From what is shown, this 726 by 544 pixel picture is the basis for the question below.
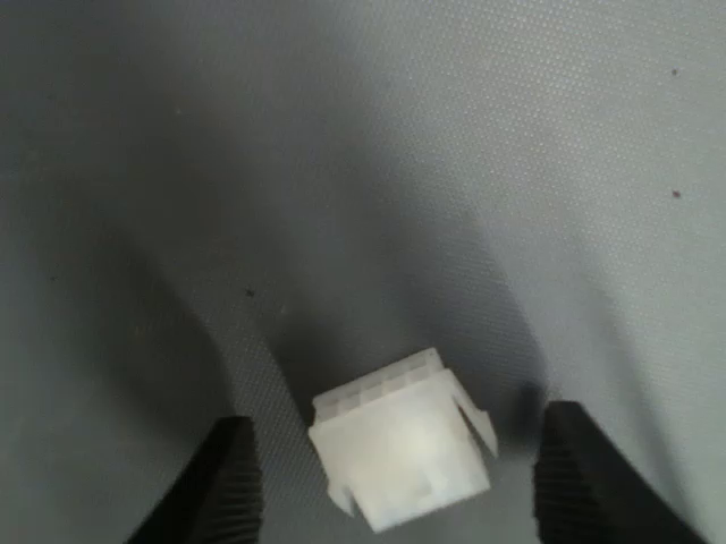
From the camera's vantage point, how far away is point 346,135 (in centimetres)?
10.8

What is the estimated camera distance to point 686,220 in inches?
4.42

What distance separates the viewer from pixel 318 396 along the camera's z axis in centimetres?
12.1

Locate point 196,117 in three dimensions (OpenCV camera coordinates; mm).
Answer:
(-26, -24, 106)

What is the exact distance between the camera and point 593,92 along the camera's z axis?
0.11 meters

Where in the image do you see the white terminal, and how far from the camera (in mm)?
(399, 448), 113 mm

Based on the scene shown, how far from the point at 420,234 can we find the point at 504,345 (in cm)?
2.5

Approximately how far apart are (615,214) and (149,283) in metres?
0.08

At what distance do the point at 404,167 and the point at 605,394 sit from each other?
0.176 feet

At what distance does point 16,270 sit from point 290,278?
0.04 meters

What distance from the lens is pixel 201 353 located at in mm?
118

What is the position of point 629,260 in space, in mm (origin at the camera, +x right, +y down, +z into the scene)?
(43, -2, 114)

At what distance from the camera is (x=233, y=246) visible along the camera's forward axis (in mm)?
113

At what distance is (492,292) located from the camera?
0.378 feet

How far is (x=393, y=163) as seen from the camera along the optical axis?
109 mm
